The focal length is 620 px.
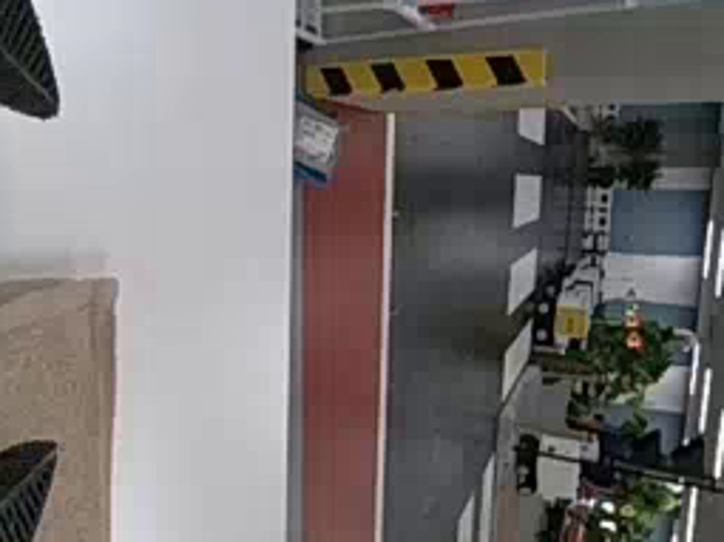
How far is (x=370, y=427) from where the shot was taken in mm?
3094

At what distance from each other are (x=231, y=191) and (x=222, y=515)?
0.25m

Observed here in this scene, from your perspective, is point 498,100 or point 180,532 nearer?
point 180,532

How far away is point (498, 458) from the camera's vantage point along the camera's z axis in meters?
6.45

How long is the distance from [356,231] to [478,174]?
7.761 ft

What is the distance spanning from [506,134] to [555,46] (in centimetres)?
406.0

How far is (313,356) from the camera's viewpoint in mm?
2435

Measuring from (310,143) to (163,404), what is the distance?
169.1 cm

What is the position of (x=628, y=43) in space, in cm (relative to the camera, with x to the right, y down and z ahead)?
(71.9, -61.8, 174.6)

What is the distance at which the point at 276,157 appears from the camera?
1.603 ft

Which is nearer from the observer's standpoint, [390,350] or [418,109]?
[418,109]

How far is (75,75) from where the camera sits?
0.31m

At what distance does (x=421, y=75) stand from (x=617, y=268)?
13223 mm

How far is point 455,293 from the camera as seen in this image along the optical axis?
4.47 metres

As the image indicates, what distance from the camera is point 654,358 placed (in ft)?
28.38

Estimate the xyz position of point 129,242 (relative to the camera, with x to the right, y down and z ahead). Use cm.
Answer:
(-13.9, -1.7, 35.6)

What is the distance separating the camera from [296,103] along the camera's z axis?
6.492 ft

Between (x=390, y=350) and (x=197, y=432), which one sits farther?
(x=390, y=350)

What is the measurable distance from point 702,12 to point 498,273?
168.83 inches

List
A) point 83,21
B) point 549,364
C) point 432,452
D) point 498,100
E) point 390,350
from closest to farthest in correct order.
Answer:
point 83,21 < point 498,100 < point 390,350 < point 432,452 < point 549,364

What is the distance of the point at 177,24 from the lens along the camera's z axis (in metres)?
0.38

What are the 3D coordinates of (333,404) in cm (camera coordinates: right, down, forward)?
(-12.9, 57.7, 265.2)

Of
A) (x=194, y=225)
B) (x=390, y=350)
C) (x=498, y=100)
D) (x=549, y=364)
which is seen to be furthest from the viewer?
(x=549, y=364)
